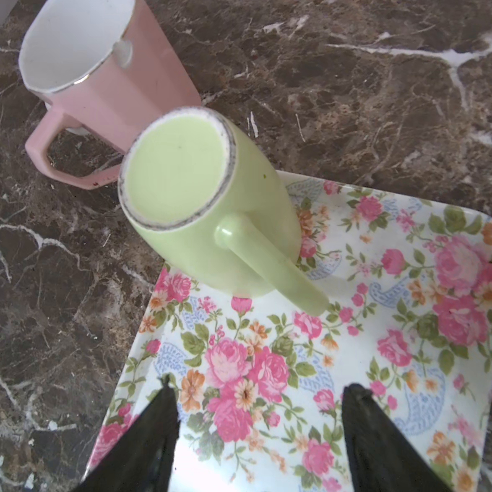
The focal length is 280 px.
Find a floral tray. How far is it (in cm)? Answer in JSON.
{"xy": [408, 260], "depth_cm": 18.2}
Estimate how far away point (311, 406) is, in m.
0.175
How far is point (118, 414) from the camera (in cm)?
20.1
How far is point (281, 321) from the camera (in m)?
0.193
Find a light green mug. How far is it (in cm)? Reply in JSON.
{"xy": [204, 199], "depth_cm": 11.3}
